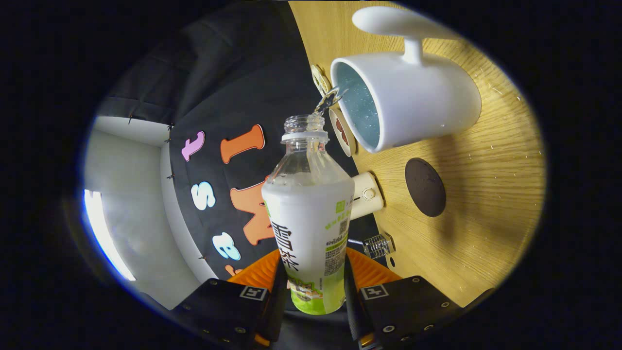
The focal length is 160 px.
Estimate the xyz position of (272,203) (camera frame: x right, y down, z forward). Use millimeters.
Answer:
(-24, 14, 85)

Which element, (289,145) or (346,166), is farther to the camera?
(346,166)

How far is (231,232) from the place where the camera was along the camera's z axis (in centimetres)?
79.3

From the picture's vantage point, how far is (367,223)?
671mm

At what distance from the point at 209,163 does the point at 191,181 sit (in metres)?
0.244

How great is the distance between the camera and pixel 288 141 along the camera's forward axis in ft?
0.311

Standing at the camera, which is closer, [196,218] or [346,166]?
[346,166]

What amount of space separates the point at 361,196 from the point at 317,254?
0.318 metres

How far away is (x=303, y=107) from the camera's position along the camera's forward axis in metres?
0.689

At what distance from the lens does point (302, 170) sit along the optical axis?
86 millimetres

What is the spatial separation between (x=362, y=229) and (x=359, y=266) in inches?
24.82

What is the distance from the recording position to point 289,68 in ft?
2.273

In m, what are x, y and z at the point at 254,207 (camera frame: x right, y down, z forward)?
(-0.303, 0.151, 0.745)

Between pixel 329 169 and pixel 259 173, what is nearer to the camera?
pixel 329 169

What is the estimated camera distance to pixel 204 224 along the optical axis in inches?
33.19

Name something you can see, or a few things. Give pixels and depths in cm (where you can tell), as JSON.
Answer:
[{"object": "white mug", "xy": [418, 97]}, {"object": "round dark brown coaster", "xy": [425, 187]}, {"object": "knob", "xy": [367, 194], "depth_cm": 38.2}, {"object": "wooden table", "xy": [486, 194]}, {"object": "small clear faceted block", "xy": [378, 244]}]

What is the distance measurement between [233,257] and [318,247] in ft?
3.370

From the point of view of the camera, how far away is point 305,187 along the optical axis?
80mm
